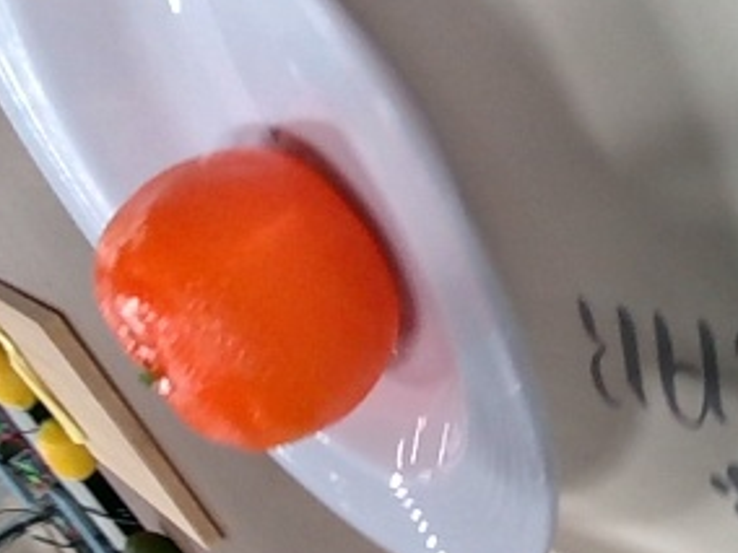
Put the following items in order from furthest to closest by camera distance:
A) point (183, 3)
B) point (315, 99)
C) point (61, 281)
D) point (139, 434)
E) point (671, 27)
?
1. point (139, 434)
2. point (61, 281)
3. point (183, 3)
4. point (315, 99)
5. point (671, 27)

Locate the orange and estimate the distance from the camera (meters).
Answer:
(248, 297), 0.236 meters

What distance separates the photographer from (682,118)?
0.151 meters

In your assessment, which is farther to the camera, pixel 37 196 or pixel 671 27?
pixel 37 196

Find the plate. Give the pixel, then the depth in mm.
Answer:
(63, 6), 281 mm

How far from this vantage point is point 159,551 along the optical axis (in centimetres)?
130.1

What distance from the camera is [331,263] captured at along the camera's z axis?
0.243 metres

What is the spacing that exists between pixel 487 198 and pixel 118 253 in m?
0.090

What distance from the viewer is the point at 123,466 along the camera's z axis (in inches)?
37.86

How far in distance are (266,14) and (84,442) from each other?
0.900 m

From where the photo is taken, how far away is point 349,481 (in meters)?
0.301

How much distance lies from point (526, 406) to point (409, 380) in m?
0.107

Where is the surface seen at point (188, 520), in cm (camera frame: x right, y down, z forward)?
(-14.8, 20.6, 87.5)

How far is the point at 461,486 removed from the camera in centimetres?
23.7

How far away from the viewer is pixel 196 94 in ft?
0.960

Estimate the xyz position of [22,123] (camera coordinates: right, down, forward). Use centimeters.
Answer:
(-10.0, -4.5, 32.5)

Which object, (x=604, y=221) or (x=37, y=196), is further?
(x=37, y=196)

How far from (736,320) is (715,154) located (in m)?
0.034

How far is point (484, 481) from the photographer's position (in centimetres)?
22.0
